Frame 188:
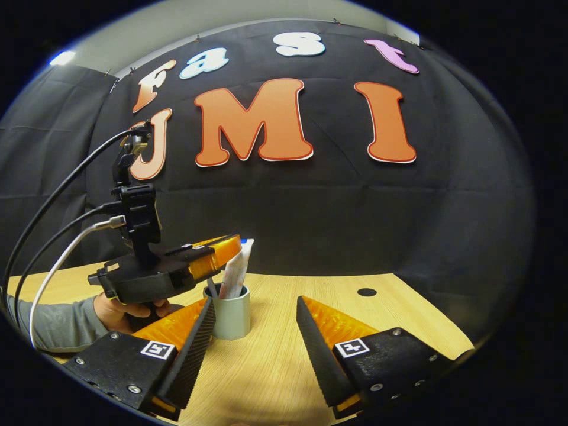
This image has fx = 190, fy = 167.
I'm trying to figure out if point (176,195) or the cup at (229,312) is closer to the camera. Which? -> Pretty sure it's the cup at (229,312).
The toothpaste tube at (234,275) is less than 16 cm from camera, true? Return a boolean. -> false
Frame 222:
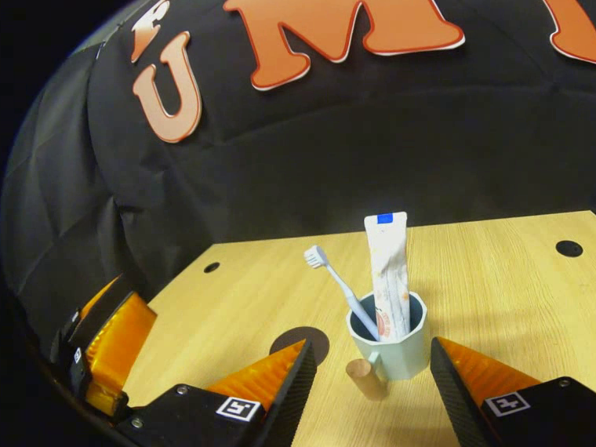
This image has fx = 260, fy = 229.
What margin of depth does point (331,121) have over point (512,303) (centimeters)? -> Roughly 17.8 cm farther from the camera.
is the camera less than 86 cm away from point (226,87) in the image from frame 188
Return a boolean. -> true
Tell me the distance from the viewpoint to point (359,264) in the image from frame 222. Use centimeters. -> It's about 43.4 cm away.
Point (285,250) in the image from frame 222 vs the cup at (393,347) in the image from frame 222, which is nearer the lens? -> The closer one is the cup at (393,347) in the image from frame 222.
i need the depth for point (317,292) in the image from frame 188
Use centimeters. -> 42.0 cm, roughly.
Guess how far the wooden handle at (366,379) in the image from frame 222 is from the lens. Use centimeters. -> 15.1 cm from the camera.
